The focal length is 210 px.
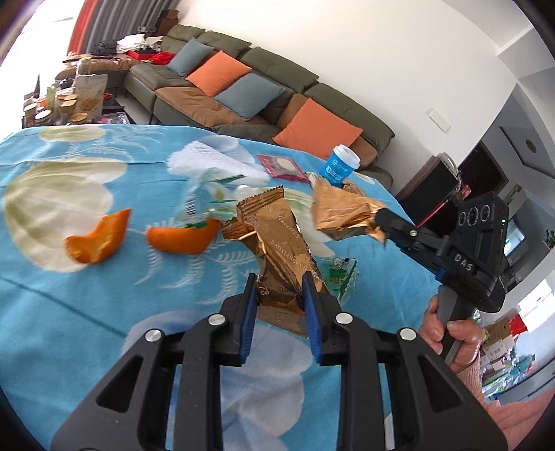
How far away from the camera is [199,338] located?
0.063 m

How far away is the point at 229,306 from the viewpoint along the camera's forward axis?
86 mm

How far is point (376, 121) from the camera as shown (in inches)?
49.96

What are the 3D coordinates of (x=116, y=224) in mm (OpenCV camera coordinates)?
(-125, 0, 128)

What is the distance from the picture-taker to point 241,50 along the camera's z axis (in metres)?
1.433

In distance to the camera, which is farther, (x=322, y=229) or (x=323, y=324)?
(x=322, y=229)

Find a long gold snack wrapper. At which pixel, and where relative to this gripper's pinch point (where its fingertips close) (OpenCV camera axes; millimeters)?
[277,239], offset (-1, -26, -9)

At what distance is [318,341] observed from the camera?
67 millimetres

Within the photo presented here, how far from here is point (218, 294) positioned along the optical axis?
0.161 metres

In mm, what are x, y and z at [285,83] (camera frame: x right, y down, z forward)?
(42, -1065, 1366)

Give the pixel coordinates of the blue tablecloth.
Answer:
[103, 312]

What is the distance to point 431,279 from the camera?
0.373 metres

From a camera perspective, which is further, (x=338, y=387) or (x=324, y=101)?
(x=324, y=101)

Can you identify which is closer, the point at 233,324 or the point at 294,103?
the point at 233,324

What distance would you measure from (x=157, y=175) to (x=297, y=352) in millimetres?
227

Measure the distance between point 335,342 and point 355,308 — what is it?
0.180 meters

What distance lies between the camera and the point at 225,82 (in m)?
1.340

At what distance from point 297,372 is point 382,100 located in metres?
1.723
